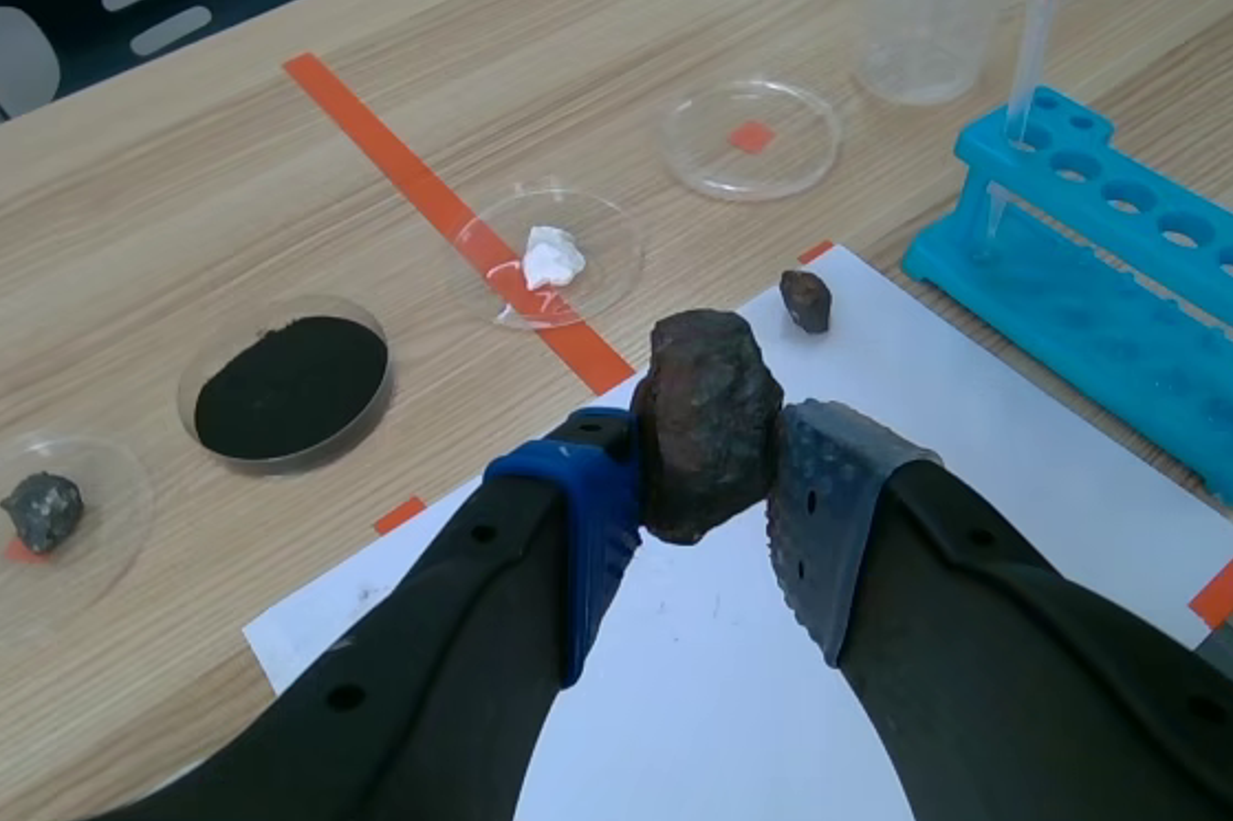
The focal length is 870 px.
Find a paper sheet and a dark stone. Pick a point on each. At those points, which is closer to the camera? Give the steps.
Paper sheet: pixel (712, 789), depth ~ 26.7 cm
Dark stone: pixel (45, 502), depth ~ 32.5 cm
Depths: 26.7 < 32.5
Answer: paper sheet
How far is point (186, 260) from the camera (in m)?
0.417
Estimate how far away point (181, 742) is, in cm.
28.5
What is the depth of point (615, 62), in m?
0.489
